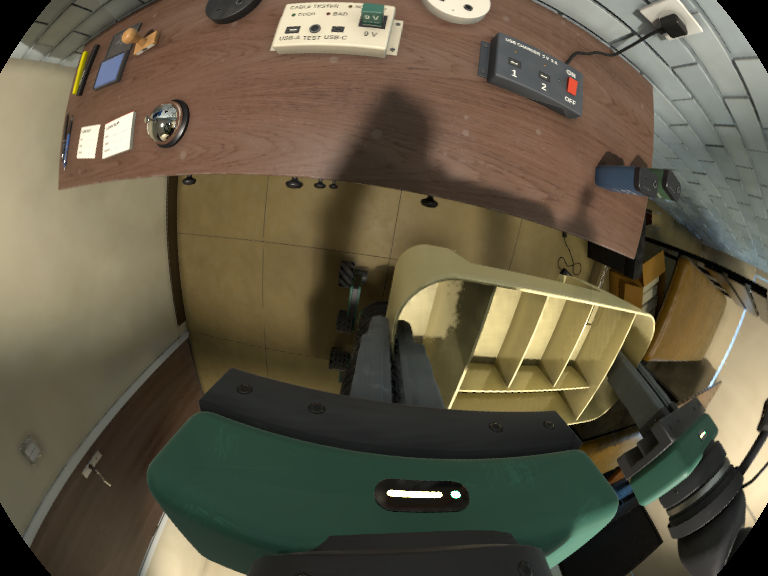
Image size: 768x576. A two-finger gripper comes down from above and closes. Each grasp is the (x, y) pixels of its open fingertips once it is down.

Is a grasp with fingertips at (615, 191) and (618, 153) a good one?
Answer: No

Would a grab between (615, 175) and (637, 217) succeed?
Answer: No

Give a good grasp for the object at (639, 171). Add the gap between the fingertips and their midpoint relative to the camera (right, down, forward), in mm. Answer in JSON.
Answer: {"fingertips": [[634, 199], [636, 163]], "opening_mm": 61, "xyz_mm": [389, -165, 252]}

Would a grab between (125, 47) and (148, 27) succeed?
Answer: Yes

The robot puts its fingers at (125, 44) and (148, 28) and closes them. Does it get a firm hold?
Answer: Yes

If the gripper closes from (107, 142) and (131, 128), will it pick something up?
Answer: No

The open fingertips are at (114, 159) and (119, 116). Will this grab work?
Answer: Yes

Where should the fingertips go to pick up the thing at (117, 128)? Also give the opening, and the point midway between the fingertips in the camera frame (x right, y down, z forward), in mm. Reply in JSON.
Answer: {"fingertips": [[117, 157], [121, 113]], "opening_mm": 90, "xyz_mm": [-505, -290, 258]}

